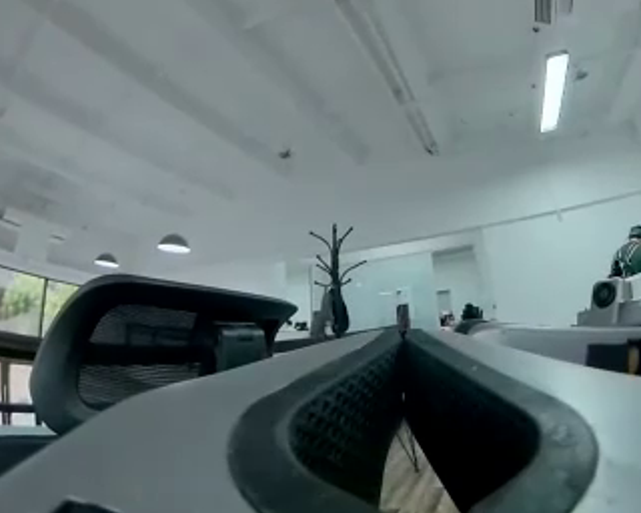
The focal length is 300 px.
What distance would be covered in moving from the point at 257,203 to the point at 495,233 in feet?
14.089

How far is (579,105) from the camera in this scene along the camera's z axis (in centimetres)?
267.1

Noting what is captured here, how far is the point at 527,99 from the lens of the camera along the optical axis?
2.907 metres

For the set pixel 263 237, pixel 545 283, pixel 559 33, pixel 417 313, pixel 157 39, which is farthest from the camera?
pixel 263 237

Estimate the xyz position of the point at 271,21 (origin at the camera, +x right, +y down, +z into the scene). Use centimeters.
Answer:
(-60.7, -224.8, 245.8)

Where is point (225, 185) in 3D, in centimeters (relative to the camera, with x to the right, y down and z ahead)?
(-186.3, -130.6, 580.9)

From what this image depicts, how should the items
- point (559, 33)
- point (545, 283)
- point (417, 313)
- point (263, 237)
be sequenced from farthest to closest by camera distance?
point (263, 237) → point (417, 313) → point (545, 283) → point (559, 33)

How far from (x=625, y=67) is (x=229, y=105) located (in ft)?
16.679

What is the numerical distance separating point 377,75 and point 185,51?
219.8 centimetres

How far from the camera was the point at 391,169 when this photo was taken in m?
4.713

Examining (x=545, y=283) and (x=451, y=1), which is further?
(x=545, y=283)

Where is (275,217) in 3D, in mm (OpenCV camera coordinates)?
(-840, -701, 5666)

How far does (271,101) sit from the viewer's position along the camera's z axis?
11.954 feet

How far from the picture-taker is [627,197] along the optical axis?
2.833 metres

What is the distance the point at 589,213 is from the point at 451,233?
2082 millimetres

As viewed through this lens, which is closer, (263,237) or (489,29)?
(489,29)

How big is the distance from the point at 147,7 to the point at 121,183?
11.947ft

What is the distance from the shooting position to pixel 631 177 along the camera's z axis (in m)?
2.777

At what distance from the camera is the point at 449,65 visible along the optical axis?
2653mm

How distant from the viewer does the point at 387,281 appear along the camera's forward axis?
16.098 ft

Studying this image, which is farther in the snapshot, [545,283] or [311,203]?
[311,203]

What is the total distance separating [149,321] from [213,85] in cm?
392.2

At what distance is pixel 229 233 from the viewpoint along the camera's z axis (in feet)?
20.011
